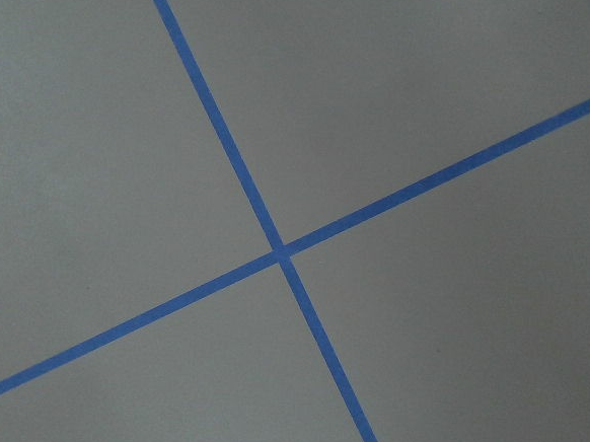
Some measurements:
What depth would a depth sensor at the camera report for the spot at [290, 439] (cm)?
Answer: 37.8
What depth would a depth sensor at the camera report for the spot at [554, 174] (cm)?
Answer: 35.9
What depth would a depth sensor at the camera report for the spot at [44, 47] (cm)?
Answer: 39.4
What depth would a depth sensor at the camera report for the spot at [518, 213] (cm)?
Answer: 36.2
What depth would a depth sensor at the camera report for the spot at [541, 429] (cm)?
Answer: 36.1
What depth would a depth sensor at the camera report for the spot at [236, 9] (cm)?
Answer: 38.0
Estimate the camera's range to the spot at [477, 434]. Give it in cm.
Answer: 36.5
